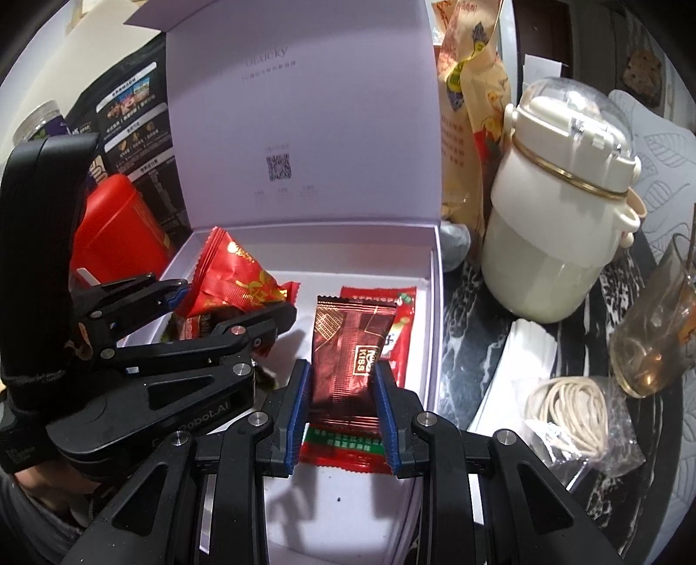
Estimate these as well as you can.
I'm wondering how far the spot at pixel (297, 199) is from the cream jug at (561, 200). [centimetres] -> 17.0cm.
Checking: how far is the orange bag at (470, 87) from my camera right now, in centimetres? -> 10.6cm.
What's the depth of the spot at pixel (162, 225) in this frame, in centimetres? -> 24.0cm.
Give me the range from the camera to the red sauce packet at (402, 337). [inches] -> 6.9in.
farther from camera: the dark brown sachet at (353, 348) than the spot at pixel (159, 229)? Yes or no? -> No.
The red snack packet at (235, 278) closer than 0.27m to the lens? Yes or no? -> Yes.
